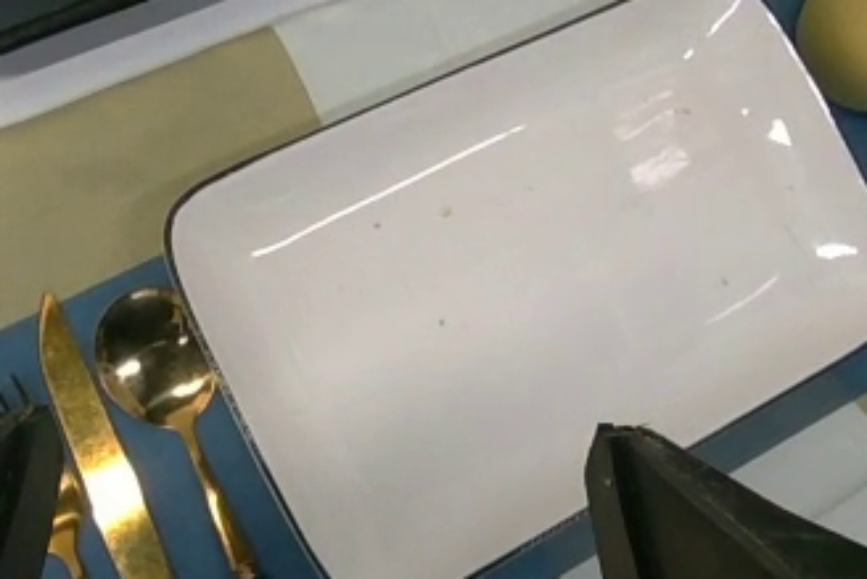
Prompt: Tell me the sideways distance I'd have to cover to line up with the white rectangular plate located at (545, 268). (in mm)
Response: That's 72mm right.

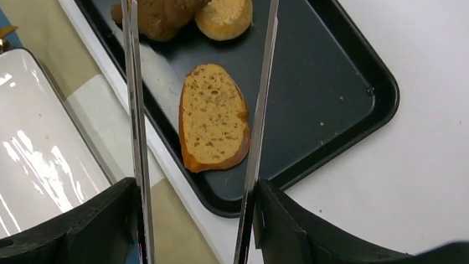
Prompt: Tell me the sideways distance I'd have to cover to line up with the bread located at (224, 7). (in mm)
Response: That's 21mm right.

